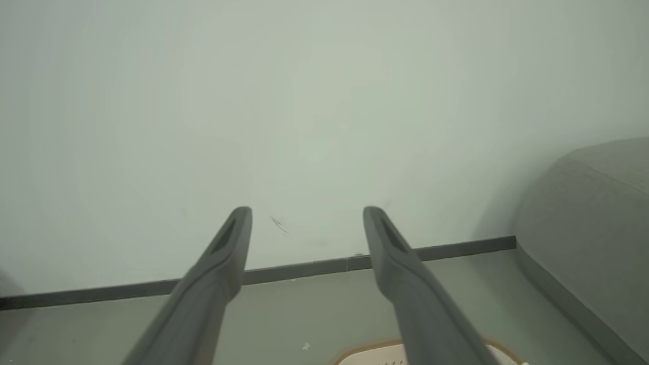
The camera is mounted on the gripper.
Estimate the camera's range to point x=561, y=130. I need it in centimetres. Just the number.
59.5

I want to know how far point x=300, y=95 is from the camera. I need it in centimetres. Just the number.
50.0

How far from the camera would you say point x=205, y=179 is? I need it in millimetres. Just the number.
558

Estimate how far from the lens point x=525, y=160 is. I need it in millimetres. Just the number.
624

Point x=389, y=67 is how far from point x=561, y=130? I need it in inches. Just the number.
16.2

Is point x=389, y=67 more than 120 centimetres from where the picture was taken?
no

